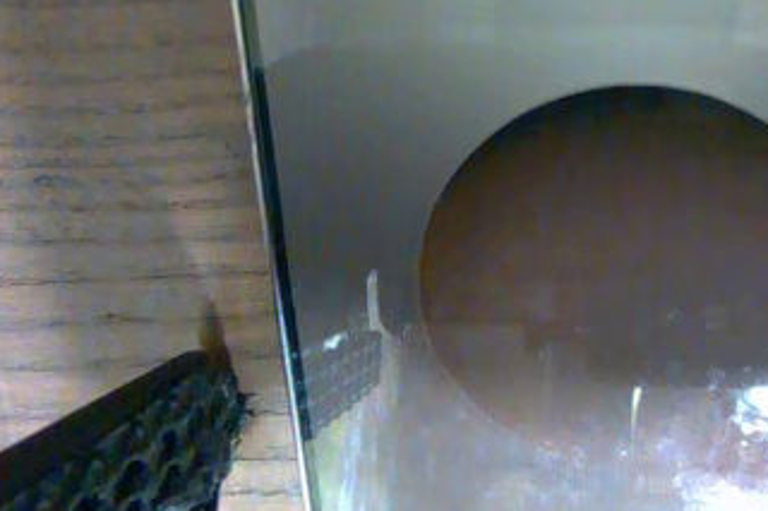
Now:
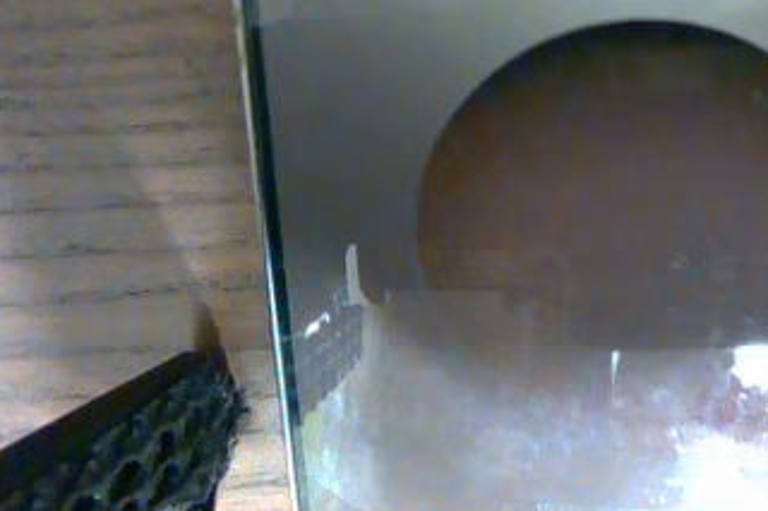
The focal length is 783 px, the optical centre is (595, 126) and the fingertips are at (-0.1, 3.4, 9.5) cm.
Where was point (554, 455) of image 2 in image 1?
[562, 506]
